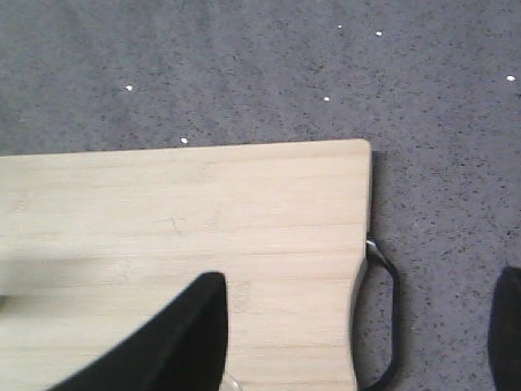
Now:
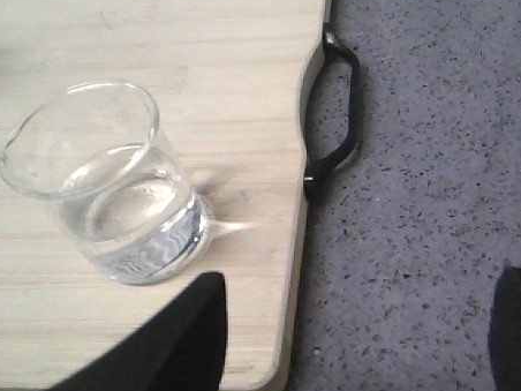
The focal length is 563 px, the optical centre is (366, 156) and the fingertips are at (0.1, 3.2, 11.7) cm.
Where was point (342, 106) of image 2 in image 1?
[384, 317]
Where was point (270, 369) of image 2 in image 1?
out of view
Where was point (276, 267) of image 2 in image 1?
out of view
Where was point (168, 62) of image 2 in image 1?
[233, 277]
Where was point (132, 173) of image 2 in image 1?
out of view
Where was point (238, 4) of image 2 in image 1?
[291, 211]
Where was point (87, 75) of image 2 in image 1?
[161, 289]
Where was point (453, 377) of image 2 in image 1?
out of view
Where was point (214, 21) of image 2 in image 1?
[272, 230]
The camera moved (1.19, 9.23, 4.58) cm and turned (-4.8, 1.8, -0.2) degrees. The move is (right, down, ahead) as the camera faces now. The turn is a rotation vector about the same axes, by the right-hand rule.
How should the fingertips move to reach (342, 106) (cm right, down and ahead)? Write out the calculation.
Same point in image 1: (384, 317)
Lens distortion: small
Corrected for the turn = (384, 317) rotated by (4.8, -1.8, 0.2) degrees = (366, 267)
Shift in y = 267 − 106 = 161 px
Pixels from centre = 267 − 156 = 111 px
Depth = (focal length × move down − pixels from centre × move ahead) ÷ shift = (563 × 9.23 − 111 × 4.58) ÷ 161 = (5196.49 − 508.38) ÷ 161 = 4688.11 ÷ 161 = 29.1 cm
Right of the camera = (x − centre x) × depth ÷ focal length = (342 − 366) × 29.1 ÷ 563 = -1.2 cm
Down from the camera = (y − centre y) × depth ÷ focal length = (106 − 156) × 29.1 ÷ 563 = -2.6 cm
Offset = (right, down, depth) − fingertips = (-1.2, -2.6, 29.1) − (0.1, 3.2, 11.7) = (-1.3, -5.8, 17.4) cm
Between the fingers? no
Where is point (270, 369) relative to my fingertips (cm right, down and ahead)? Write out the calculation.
Same point in image 1: out of view, so can't triangulate
Depth by eye ≈ 18.7 cm
Right of the camera = (x − centre x) × depth ÷ focal length = (270 − 366) × 18.7 ÷ 563 = -3.2 cm
Down from the camera = (y − centre y) × depth ÷ focal length = (369 − 156) × 18.7 ÷ 563 = 7.1 cm
Offset = (right, down, depth) − fingertips = (-3.2, 7.1, 18.7) − (0.1, 3.2, 11.7) = (-3.3, 3.9, 7.0) cm
Between the fingers? no
